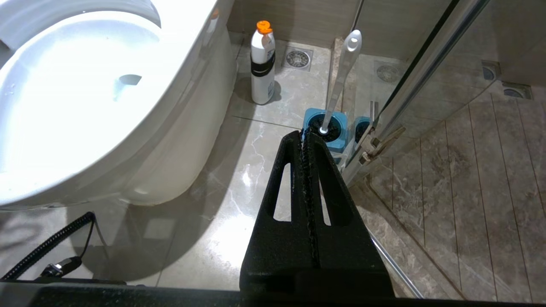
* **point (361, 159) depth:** 0.500 m
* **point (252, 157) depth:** 0.771 m
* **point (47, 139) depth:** 0.466 m
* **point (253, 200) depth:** 0.716 m
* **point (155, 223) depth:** 0.688 m
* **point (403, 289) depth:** 0.588 m
